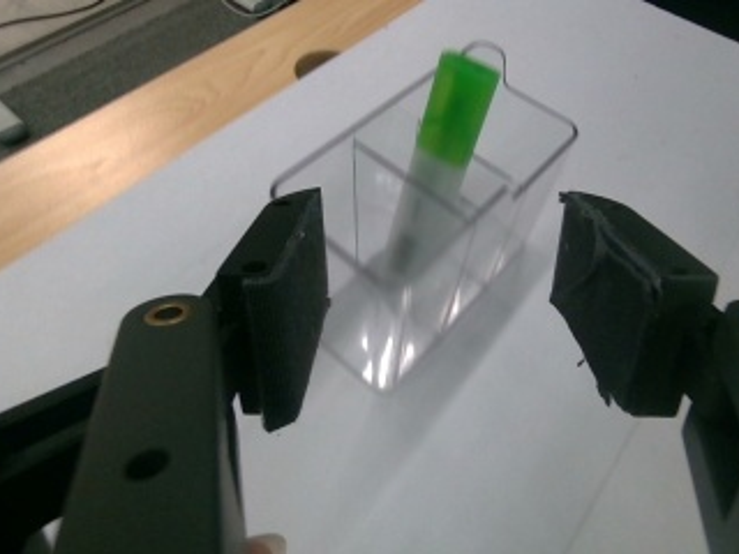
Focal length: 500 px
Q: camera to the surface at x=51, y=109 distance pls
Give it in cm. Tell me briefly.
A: The camera is 132.3 cm from the surface at x=51, y=109.
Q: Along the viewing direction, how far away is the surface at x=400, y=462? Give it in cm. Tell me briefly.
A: It's roughly 22.3 cm from the lens.
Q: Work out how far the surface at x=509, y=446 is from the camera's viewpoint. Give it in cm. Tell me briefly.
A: I'd estimate 22.5 cm.
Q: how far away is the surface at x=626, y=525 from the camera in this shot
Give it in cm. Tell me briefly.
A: Estimated at 20.4 cm.
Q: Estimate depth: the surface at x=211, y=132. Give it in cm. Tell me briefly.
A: Looks like 36.3 cm.
